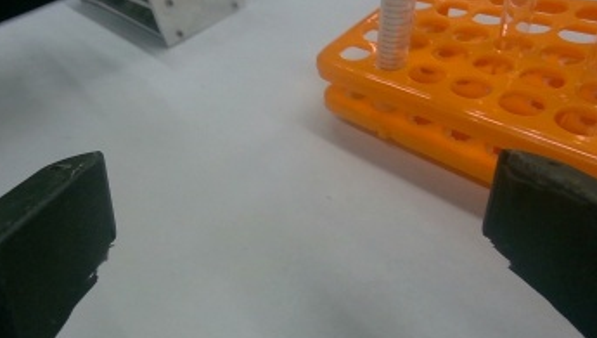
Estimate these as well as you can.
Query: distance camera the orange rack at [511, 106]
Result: Maybe 176mm.
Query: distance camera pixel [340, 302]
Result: Maybe 169mm.
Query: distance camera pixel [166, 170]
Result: Maybe 240mm.
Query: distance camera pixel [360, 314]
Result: Maybe 164mm.
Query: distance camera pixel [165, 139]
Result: Maybe 263mm.
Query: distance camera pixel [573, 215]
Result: Maybe 69mm.
